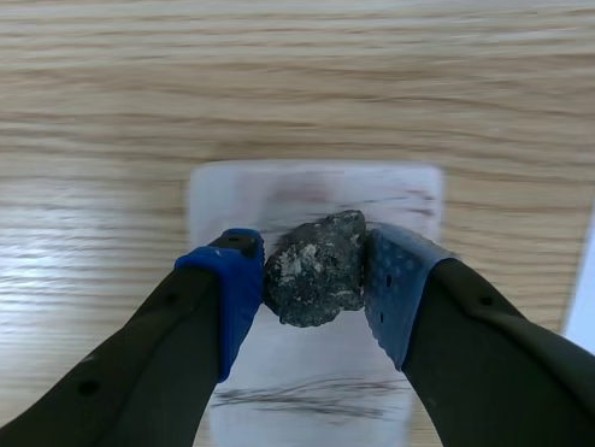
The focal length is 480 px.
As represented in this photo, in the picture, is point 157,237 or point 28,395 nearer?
point 157,237

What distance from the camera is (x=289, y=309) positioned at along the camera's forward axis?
133 millimetres

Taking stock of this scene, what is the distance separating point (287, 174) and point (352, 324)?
46 mm

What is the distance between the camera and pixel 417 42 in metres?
0.116

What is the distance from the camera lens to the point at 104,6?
0.375 feet

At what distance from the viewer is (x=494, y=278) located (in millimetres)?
139

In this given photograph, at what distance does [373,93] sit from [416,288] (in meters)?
0.049

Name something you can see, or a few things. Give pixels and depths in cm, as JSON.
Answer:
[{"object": "rough dark grey mineral", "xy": [318, 270], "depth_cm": 13.1}, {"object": "white streak plate", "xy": [311, 427], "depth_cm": 14.6}]

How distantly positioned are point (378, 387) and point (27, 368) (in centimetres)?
12.0

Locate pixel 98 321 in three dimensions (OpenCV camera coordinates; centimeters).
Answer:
(-6.5, 3.2, 14.9)

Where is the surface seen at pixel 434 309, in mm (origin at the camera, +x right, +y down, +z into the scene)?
(30, 19, 105)

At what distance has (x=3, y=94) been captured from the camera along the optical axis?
0.123 m

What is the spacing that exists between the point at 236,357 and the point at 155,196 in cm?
5.2

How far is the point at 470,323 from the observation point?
3.66 inches

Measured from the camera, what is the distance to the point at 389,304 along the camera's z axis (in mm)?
123

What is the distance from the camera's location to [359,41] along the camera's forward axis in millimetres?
116

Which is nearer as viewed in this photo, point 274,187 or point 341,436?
point 274,187

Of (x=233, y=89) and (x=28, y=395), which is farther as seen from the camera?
(x=28, y=395)
